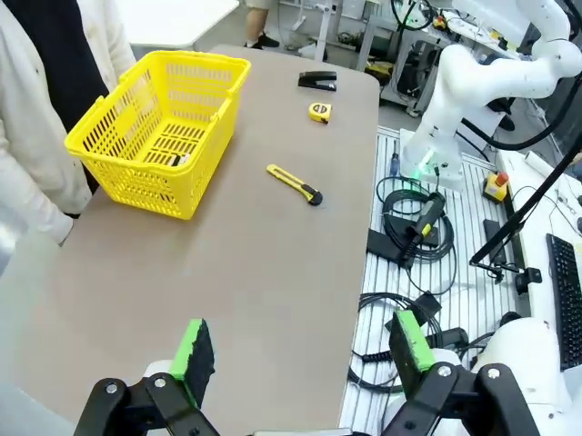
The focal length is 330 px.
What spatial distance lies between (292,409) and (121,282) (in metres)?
0.371

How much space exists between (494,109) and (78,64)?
90.87 inches

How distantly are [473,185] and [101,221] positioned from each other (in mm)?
1097

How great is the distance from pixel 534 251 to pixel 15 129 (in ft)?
4.362

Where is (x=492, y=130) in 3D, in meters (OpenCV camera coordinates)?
(1.448, -0.647, 1.973)

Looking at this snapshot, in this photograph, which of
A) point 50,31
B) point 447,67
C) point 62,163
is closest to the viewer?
point 50,31

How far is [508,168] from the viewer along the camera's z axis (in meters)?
0.975

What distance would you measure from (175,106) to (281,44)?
8.638ft

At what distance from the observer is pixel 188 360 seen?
0.103m

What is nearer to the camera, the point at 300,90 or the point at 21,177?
the point at 21,177

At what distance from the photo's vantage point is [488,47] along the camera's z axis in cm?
182.1

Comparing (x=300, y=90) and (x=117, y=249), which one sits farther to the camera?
(x=300, y=90)

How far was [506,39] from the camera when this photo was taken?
69.83 inches

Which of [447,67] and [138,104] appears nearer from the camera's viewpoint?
[138,104]

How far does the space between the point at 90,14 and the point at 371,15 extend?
1.970 m

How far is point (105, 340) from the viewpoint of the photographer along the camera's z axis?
481 mm

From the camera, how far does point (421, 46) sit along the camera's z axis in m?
2.469

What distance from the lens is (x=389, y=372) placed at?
2.081ft

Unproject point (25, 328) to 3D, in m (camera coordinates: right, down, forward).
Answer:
(-0.502, 0.204, 0.456)

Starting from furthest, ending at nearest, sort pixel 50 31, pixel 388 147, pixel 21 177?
pixel 388 147 > pixel 21 177 > pixel 50 31

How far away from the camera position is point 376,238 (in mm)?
822

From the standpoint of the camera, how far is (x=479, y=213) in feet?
3.064

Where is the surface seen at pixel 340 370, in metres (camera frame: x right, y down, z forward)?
(0.085, 0.248, 0.505)
